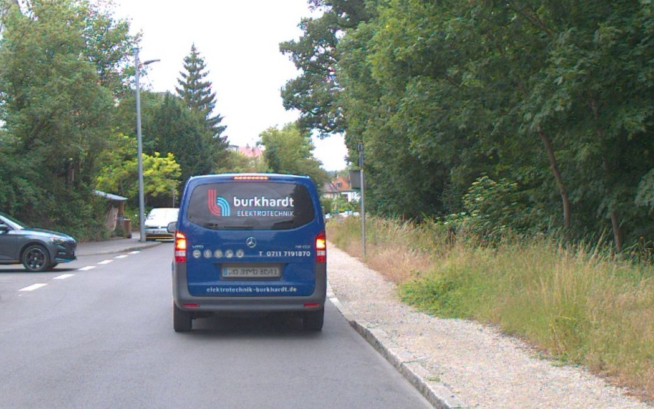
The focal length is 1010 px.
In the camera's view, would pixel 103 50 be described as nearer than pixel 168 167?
Yes

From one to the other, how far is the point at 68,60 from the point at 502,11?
880 inches

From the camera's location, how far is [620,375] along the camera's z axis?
864 cm

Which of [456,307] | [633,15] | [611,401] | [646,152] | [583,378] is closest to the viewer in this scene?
[611,401]

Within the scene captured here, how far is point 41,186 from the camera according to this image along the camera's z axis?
39.5m

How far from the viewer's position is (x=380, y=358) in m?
10.2

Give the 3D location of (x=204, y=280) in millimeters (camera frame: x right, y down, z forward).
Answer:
(-1418, 840, 11560)

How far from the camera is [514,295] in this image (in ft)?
41.1

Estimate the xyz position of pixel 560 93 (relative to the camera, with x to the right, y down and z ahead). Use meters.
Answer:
(4.13, -1.89, 18.42)

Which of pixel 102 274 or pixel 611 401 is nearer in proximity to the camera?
pixel 611 401

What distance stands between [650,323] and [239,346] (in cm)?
435

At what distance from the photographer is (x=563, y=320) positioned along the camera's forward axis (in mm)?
10003

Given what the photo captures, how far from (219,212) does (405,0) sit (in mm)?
13024

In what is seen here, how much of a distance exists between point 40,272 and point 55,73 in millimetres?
14454

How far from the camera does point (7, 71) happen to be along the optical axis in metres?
32.3

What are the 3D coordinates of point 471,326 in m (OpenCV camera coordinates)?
(1.71, 1.38, 12.18)

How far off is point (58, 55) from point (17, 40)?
140 inches

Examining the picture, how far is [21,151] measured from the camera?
36.6 metres

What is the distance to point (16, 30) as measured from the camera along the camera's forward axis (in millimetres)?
38655

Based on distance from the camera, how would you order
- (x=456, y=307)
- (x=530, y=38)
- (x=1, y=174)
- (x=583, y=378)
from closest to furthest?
(x=583, y=378)
(x=456, y=307)
(x=530, y=38)
(x=1, y=174)

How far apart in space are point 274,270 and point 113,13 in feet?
112

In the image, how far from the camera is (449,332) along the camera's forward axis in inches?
451

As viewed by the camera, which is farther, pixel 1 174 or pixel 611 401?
pixel 1 174
